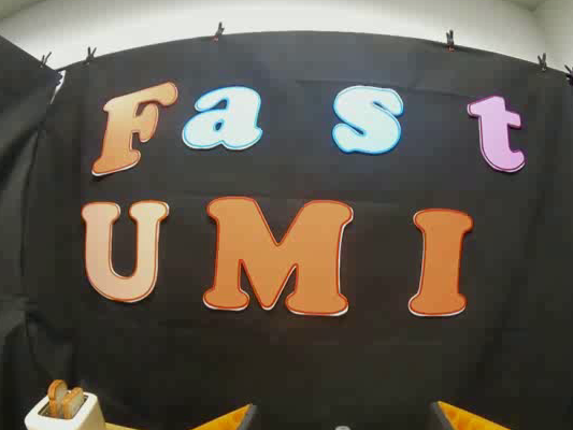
please estimate depth for the spot at pixel (496, 313)
Give it in cm. Answer in a sentence.
The photo places the spot at pixel (496, 313) at a depth of 75.5 cm.
Tell me the distance between the camera and the spot at pixel (281, 396). Give it in cm. Answer in a sentence.
Along the camera's viewing axis, the spot at pixel (281, 396) is 76.8 cm out.
Measure the spot at pixel (496, 313) to the spot at pixel (562, 190), straight line. Give it in cm. Answer in a sentence.
The distance from the spot at pixel (496, 313) to the spot at pixel (562, 190) is 45.4 cm.
Estimate the distance between the camera and the spot at pixel (194, 388). Give it in cm. Answer in a sentence.
The range from the camera to the spot at pixel (194, 388) is 79.4 cm.
